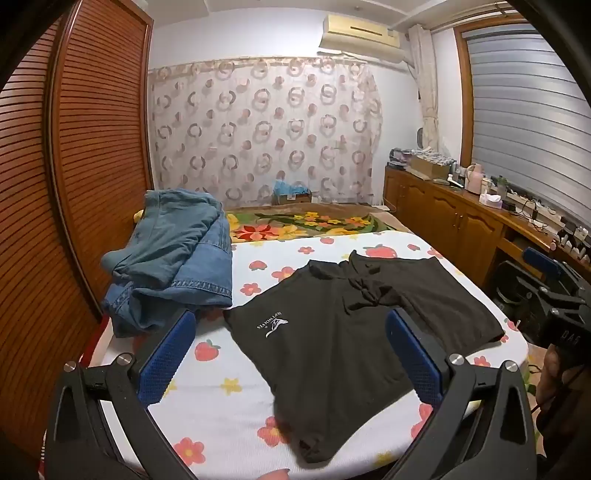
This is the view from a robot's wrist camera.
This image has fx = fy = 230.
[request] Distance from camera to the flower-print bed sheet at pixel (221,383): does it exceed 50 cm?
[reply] no
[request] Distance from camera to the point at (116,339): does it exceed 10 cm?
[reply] yes
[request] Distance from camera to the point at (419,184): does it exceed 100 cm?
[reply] yes
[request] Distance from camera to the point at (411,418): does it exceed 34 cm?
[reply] no
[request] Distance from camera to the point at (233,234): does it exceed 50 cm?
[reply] yes
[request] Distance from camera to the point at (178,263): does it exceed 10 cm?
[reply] yes
